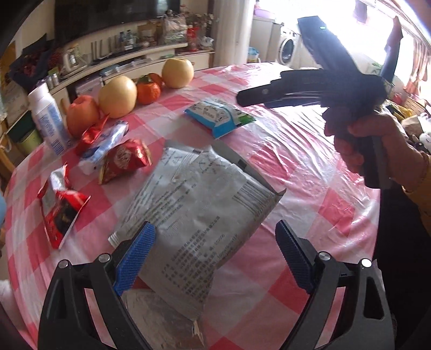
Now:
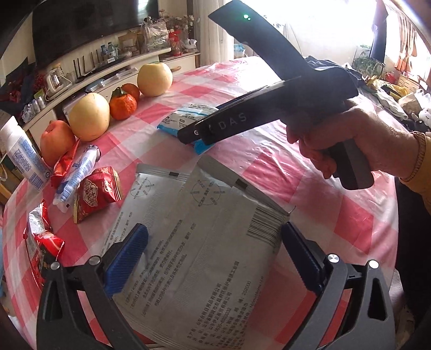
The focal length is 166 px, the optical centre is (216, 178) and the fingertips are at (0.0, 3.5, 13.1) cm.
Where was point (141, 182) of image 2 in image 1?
[170, 154]
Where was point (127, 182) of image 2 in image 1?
[155, 153]
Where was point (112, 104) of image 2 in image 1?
[139, 89]
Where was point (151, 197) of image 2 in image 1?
[180, 165]
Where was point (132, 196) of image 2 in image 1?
[162, 163]
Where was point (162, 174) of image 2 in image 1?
[187, 150]
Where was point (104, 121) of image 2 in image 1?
[131, 102]
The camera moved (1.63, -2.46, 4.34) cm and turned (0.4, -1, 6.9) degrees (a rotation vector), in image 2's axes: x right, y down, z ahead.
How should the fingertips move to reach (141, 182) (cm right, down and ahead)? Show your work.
In image 1: (170, 154)
Lens distortion: too large to triangulate
Depth by eye ≈ 14.4 cm
Right of the camera ≈ -7.1 cm
Down from the camera ≈ 0.4 cm
From the fingertips = (right, down, depth) − fingertips = (-7.1, 0.4, 14.4) − (0.0, 3.5, 13.1) = (-7.1, -3.1, 1.3) cm
Between the fingers? no
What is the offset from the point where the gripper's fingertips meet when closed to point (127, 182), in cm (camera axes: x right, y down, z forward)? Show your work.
In image 1: (155, 153)
Lens distortion: too large to triangulate
Depth by eye ≈ 16.6 cm
Right of the camera ≈ -9.9 cm
Down from the camera ≈ 0.5 cm
From the fingertips = (right, down, depth) − fingertips = (-9.9, 0.5, 16.6) − (0.0, 3.5, 13.1) = (-9.9, -3.0, 3.5) cm
Between the fingers? no
